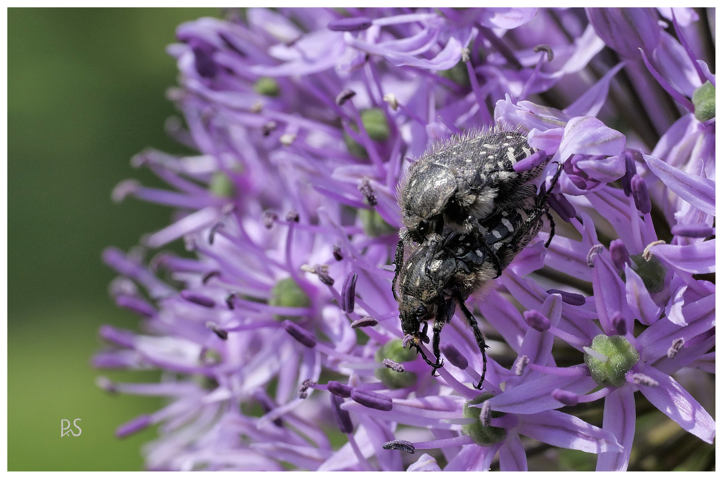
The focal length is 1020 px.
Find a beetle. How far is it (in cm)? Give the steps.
Position in the image: (464, 270)
Opposite edges: (405, 342), (562, 168)
Size in the image = √((562 − 405)² + (342 − 168)²) = 234 px
Physical size ≈ 1.1 cm
Distance = focal length × physical size / size in the image = 1020 × 1.1 / 234 = 4.8 cm
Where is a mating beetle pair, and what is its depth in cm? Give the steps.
Position in the image: (463, 229)
Opposite edges: (413, 343), (505, 131)
Size in the image = √((505 − 413)² + (343 − 131)²) = 231 px
Physical size ≈ 1.1 cm
Distance = focal length × physical size / size in the image = 1020 × 1.1 / 231 = 4.9 cm
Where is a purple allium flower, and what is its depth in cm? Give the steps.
Position in the image: (336, 225)
Opposite edges: (102, 329), (713, 177)
Size in the image = √((713 − 102)² + (329 − 177)²) = 630 px
Physical size ≈ 3.7 cm
Distance = focal length × physical size / size in the image = 1020 × 3.7 / 630 = 6.0 cm
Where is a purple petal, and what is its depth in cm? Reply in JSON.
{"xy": [568, 432], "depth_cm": 5.0}
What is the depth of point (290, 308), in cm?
6.3
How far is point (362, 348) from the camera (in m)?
0.060
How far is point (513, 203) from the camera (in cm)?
4.9
